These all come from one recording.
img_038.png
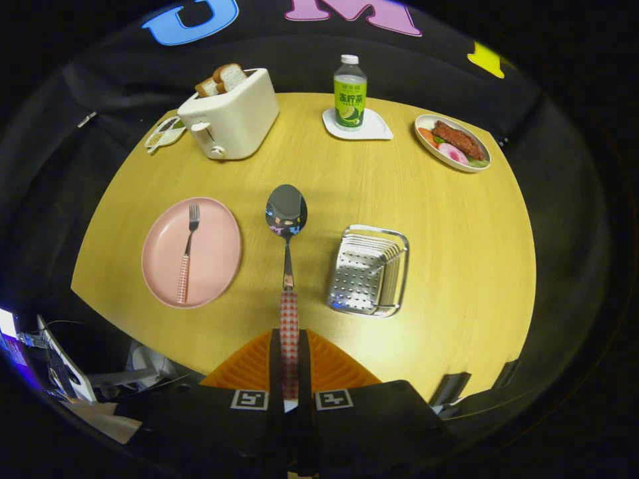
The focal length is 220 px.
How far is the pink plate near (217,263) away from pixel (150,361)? about 136.1 cm
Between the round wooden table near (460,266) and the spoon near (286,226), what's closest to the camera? the spoon
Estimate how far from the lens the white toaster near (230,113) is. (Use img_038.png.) about 28.0 cm
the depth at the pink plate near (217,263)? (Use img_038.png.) about 31.2 cm
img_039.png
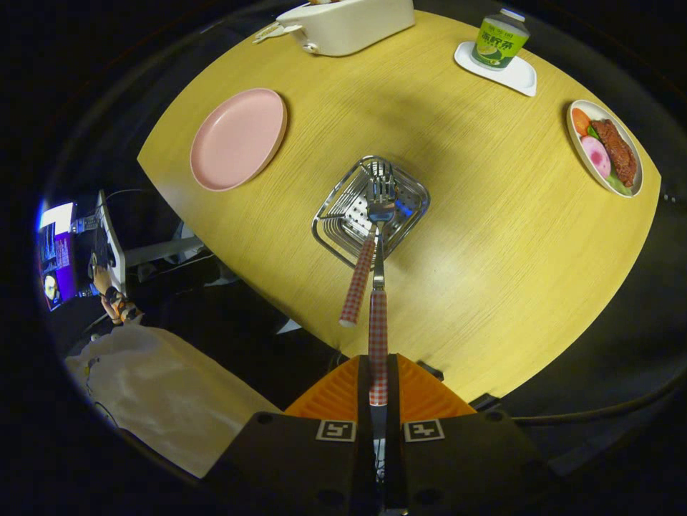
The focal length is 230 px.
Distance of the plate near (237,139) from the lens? about 31.7 cm
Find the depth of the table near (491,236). about 24.9 cm
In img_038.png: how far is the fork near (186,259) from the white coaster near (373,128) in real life about 48.2 cm
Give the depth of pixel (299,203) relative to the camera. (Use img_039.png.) about 31.3 cm
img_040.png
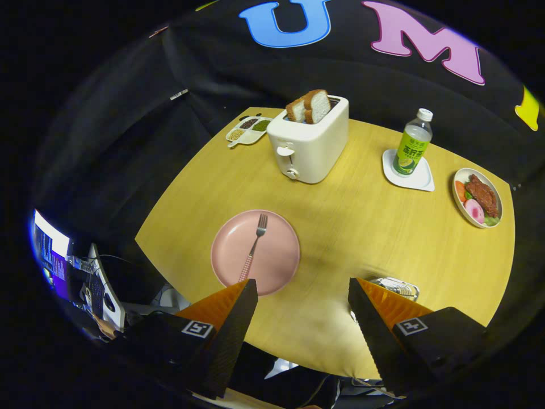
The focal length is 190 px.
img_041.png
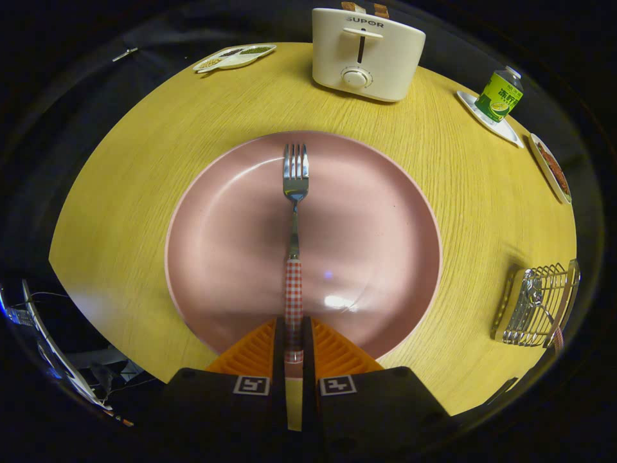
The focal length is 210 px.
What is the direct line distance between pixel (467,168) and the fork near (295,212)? about 21.5 cm
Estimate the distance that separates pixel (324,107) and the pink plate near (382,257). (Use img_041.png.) about 20.9 cm
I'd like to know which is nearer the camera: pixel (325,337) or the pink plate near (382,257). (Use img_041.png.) pixel (325,337)
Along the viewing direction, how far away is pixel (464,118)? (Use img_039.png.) about 22.4 cm
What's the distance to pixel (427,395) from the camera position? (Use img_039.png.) about 8.3 cm
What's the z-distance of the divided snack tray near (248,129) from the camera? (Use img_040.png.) about 64.8 cm
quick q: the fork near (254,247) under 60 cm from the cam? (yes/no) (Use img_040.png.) yes
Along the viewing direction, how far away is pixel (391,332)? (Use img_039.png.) about 31.4 cm
